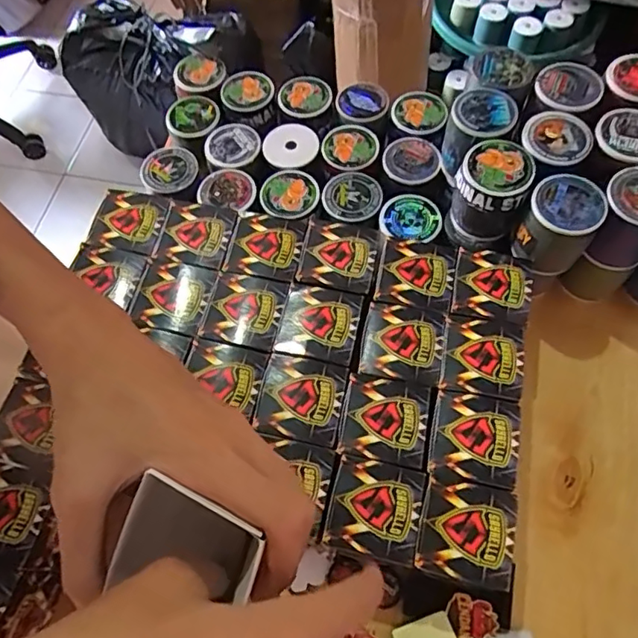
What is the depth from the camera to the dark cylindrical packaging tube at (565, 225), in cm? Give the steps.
Edges: (592, 182), (531, 271)
Physical size across the line of sight ≈ 8.6 cm
Apparent size = sqrt((592 - 531)^2 + (271 - 182)^2) = 108 px
Focal length ≈ 550 px
Depth = focal length * physical size / apparent size = 550 * 8.6 / 108 = 43.8 cm
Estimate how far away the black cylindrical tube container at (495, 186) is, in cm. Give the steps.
Edges: (512, 141), (462, 245)
Physical size across the line of sight ≈ 9.6 cm
Apparent size = sqrt((512 - 462)^2 + (245 - 141)^2) = 115 px
Depth = focal length * physical size / apparent size = 550 * 9.6 / 115 = 45.9 cm
